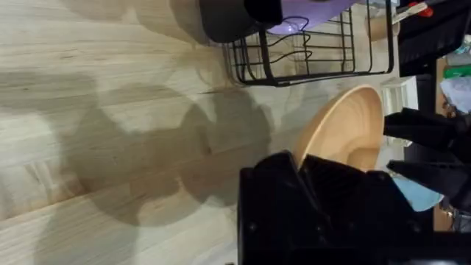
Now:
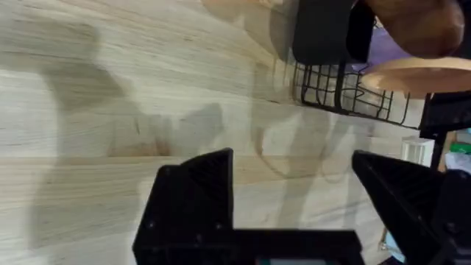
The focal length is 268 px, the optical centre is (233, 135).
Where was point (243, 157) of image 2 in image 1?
[188, 164]
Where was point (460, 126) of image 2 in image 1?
[445, 51]
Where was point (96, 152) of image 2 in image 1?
out of view
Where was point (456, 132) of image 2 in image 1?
[446, 57]
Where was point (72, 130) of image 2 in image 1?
out of view
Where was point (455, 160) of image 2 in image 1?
[452, 85]
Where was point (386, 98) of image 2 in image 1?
[347, 48]
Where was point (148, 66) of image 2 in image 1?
[22, 103]
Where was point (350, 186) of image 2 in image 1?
hidden
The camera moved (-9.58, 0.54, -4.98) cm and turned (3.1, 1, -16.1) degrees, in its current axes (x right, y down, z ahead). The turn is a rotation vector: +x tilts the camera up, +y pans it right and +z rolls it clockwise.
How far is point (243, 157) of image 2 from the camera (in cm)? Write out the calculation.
Same point in image 1: (188, 164)
Lens distortion: small
With the camera's turn undone = (188, 164) rotated by (-3.1, -1, 16.1) degrees = (175, 164)
Disparity in x = 175 − 243 = -68 px
Pixels from centre = 175 − 233 = -58 px
Depth = (focal length × move right − pixels from centre × move ahead) / disparity = (268 × (-9.58) − (-58) × (-4.98)) / (-68) = (-2567.44 − 288.84) / (-68) = -2856.28 / (-68) = 42.0 cm
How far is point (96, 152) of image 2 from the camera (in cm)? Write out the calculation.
Same point in image 1: out of view, so can't triangulate
Depth ≈ 28.7 cm
